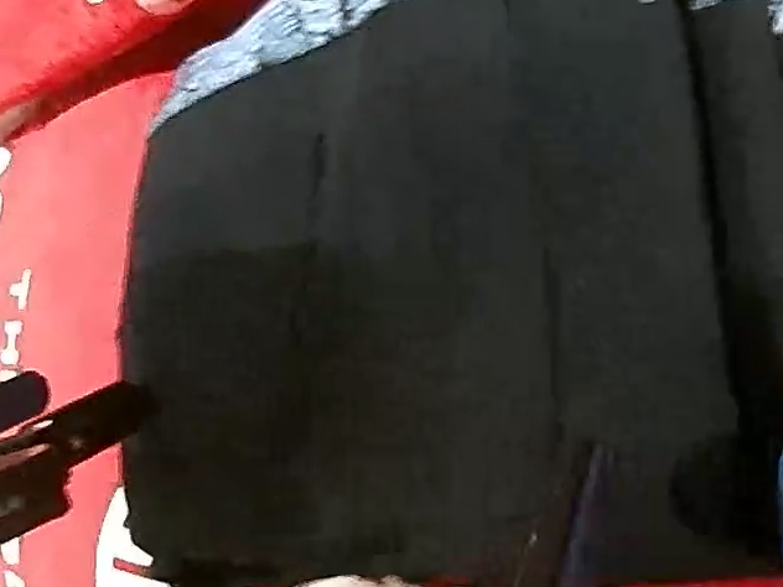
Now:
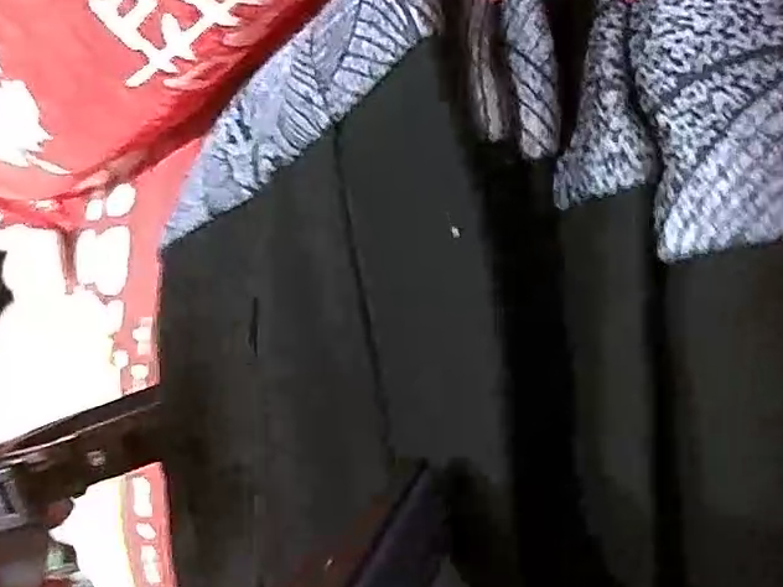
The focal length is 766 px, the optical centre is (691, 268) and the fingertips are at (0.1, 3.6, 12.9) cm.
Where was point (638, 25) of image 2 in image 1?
out of view
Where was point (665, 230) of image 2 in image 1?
[779, 16]
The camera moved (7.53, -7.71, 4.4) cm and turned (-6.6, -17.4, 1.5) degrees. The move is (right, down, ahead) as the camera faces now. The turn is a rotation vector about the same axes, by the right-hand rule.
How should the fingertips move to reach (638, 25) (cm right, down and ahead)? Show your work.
Same point in image 1: out of view, so can't triangulate
Estimated depth ≈ 12.7 cm
Right of the camera ≈ -0.9 cm
Down from the camera ≈ -4.2 cm
From the fingertips = (right, down, depth) - fingertips = (-0.9, -4.2, 12.7) - (0.1, 3.6, 12.9) = (-1.0, -7.8, -0.2) cm
Between the fingers? no
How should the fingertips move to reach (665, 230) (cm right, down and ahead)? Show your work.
Same point in image 1: (779, 16)
Lens distortion: small
With the camera's turn undone = (779, 16) rotated by (6.6, 17.4, -1.5) degrees = (1033, -120)
Disparity in x = 1033 - 665 = 368 px
Pixels from centre = 1033 - 691 = 342 px
Depth = (focal length · move right - pixels from centre · move ahead) / disparity = (766 · 7.53 - 342 · 4.4) / 368 = (5767.98 - 1504.8) / 368 = 4263.18 / 368 = 11.6 cm
Right of the camera = (x - centre x) · depth / focal length = (665 - 691) · 11.6 / 766 = -0.4 cm
Down from the camera = (y - centre y) · depth / focal length = (230 - 268) · 11.6 / 766 = -0.6 cm
From the fingertips = (right, down, depth) - fingertips = (-0.4, -0.6, 11.6) - (0.1, 3.6, 12.9) = (-0.5, -4.2, -1.3) cm
Between the fingers? no
